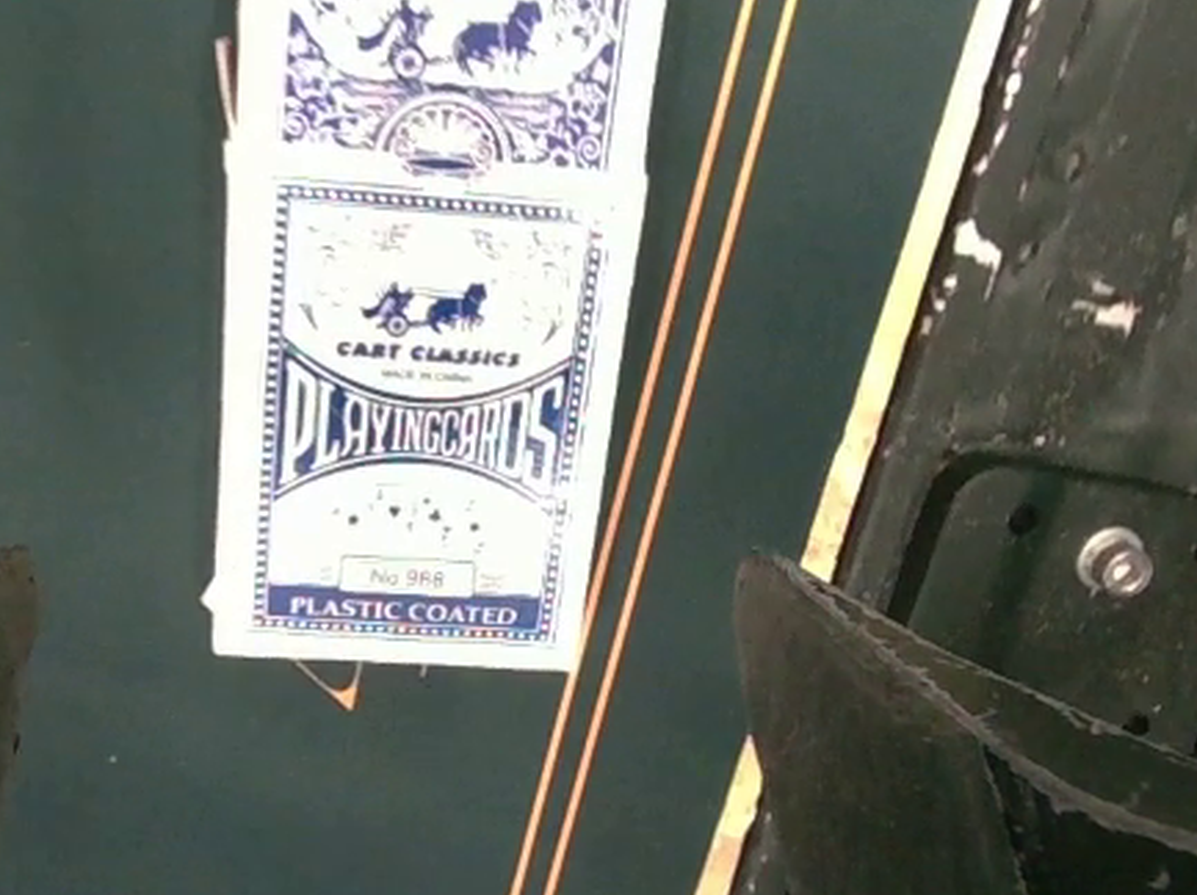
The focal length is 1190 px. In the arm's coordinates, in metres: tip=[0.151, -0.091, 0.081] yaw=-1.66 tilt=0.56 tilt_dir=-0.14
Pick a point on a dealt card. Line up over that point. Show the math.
Dealt card: at (451, 6)
Going straight down, the gripper lands at: (388, 448)
Gap right in the picture ≈ 0.009 m
Gap up in the picture ≈ 0.070 m
Picture right, in the arm's axes = (cos(yaw), sin(yaw)) = (cos(-1.66), sin(-1.66)) = (-0.089, -0.996)
Picture up, in the arm's axes = (-sin(yaw), cos(yaw)) = (0.996, -0.089)
Move = gap right × picture right + gap up × picture up = 0.009 × (-0.089, -0.996) + 0.070 × (0.996, -0.089) = (0.069, -0.015) m
New position = tip + move = (0.151, -0.091) + (0.069, -0.015) = (0.220, -0.106) m
Length of the move = √(0.069² + (-0.015)²) = 0.071 m
Already lined up (within 0.02 m)? 0.071 ≥ 0.02, so no
